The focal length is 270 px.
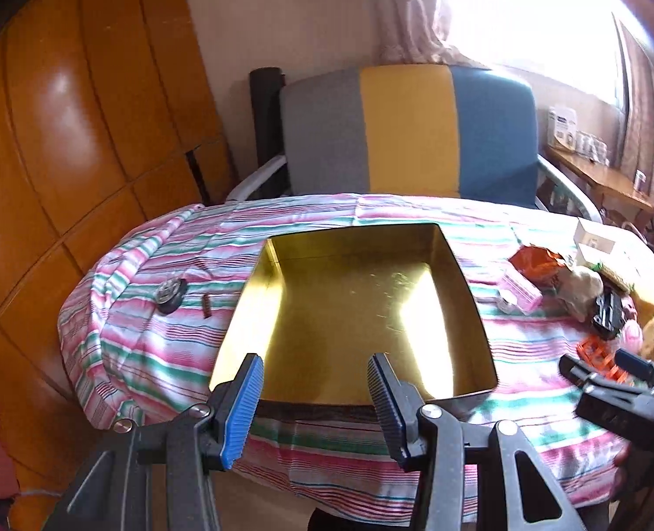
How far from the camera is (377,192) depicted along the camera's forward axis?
1.12m

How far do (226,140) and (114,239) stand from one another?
38.36 inches

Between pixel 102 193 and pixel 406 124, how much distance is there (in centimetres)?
120.9

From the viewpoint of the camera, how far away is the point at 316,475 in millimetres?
204

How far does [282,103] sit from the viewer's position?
106.2cm

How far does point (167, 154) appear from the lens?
1039mm

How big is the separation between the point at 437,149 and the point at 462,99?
0.25m

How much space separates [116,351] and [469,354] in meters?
0.54

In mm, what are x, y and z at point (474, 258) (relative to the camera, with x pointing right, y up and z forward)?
(243, 16, 398)

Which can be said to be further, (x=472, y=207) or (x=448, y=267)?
(x=472, y=207)

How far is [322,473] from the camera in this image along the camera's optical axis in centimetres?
20.4

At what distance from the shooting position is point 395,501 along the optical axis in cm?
16.9

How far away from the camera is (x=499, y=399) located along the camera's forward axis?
21.2 centimetres

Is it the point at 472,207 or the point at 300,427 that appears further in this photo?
the point at 472,207

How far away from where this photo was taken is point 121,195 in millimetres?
823

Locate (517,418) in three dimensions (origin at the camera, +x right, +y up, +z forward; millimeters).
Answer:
(197, -149, 189)

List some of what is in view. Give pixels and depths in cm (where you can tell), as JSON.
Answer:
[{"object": "wooden cabinet", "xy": [58, 135]}, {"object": "shallow gold tray", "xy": [250, 288], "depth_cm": 35.4}, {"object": "striped tablecloth", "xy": [154, 345], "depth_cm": 34.0}]

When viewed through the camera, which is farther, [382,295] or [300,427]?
[382,295]
